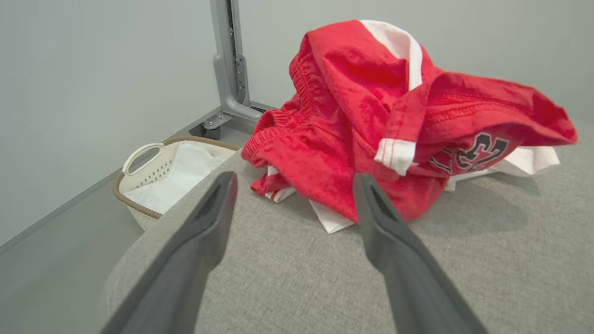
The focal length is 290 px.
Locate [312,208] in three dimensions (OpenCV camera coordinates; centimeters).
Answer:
(1.2, 3.4, 23.9)

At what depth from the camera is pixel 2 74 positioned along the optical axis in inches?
17.23

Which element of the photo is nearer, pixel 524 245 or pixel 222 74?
pixel 524 245

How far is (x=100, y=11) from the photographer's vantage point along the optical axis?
21.85 inches

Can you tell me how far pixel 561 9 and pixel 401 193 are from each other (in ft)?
1.99

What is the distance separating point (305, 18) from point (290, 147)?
0.65m

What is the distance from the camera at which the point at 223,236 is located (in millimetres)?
87

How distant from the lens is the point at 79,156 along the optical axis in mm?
611

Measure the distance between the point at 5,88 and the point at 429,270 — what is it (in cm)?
66.3

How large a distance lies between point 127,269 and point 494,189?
11.79 inches

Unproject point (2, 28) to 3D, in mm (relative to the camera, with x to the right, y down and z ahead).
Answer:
(-468, -221, 417)

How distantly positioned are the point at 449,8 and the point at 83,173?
2.863ft

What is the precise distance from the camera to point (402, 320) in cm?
7.0

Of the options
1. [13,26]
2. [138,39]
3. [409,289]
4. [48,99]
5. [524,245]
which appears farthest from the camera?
[138,39]

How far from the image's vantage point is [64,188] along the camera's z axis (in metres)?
0.60

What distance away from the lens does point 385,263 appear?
0.268 feet

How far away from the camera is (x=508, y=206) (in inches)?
9.19

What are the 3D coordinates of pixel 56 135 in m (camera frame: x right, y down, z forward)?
(-0.480, -0.063, 0.547)

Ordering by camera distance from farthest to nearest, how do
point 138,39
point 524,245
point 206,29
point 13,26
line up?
point 206,29 → point 138,39 → point 13,26 → point 524,245

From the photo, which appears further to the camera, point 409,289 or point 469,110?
point 469,110

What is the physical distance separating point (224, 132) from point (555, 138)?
92.3 centimetres

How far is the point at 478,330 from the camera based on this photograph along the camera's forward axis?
59 mm

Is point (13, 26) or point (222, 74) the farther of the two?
point (222, 74)
